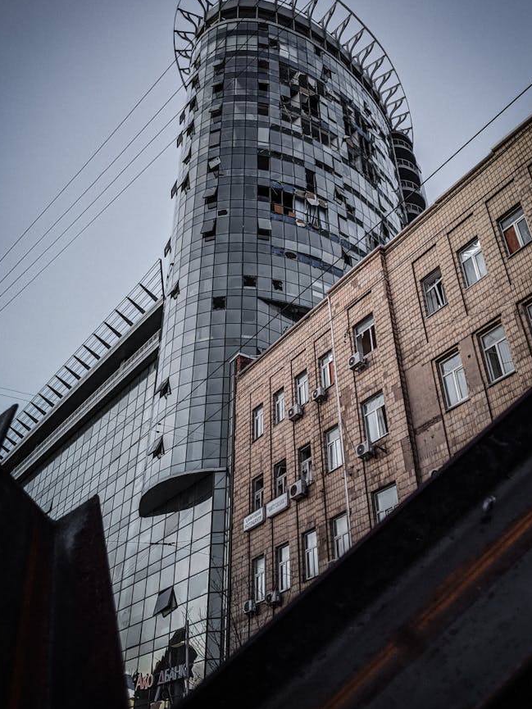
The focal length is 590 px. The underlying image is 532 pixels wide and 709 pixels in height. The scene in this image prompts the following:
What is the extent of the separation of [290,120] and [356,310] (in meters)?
28.7

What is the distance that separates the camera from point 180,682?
23038 millimetres

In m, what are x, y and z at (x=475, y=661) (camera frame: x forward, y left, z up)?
(2.98, -1.03, -1.51)

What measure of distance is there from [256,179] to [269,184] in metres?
0.97

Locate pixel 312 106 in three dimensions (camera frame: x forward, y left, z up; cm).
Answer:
(4643, -371, 1966)

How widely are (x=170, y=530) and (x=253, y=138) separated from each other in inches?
1091

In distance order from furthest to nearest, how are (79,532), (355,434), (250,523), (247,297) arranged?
(247,297)
(250,523)
(355,434)
(79,532)

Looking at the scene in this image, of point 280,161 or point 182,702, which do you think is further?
point 280,161

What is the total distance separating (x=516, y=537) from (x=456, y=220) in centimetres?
1537

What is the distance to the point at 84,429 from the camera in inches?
2082

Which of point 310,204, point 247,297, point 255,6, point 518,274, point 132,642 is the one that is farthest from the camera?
point 255,6

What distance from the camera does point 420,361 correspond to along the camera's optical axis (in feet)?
55.7

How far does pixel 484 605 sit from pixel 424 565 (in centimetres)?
36

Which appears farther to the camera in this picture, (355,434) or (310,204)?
(310,204)

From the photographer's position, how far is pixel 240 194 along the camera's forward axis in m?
38.7

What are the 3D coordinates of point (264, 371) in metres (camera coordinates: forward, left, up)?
(24.83, 0.07, -0.72)

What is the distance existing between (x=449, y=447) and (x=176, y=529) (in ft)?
54.2

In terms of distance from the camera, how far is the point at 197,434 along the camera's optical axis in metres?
27.4

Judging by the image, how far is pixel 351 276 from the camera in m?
21.1

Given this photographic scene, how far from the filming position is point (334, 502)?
60.2ft

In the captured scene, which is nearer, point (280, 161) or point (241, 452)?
point (241, 452)

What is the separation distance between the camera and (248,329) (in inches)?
1245

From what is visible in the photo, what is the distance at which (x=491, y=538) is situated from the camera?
11.0ft
